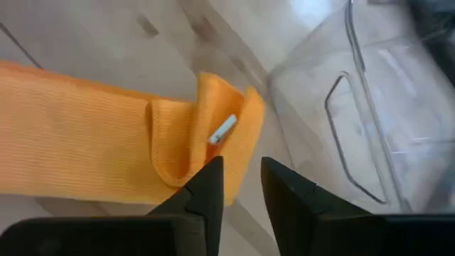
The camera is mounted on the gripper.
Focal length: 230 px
Verify: TCP axis passes within 5 centimetres of the orange towel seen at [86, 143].
A. Yes
B. No
=> B
What forward distance along the gripper's axis separates the fingertips from the orange towel?
A. 5.2 centimetres
B. 3.1 centimetres
=> B
Where is the small white tag left-right relative to the gripper fingers, and how far?
=> Left by 1.4 centimetres.
The small white tag: how far in front of the fingers, along the direction the hand points?
A. 5.2 centimetres
B. 1.9 centimetres
C. 3.2 centimetres
=> C
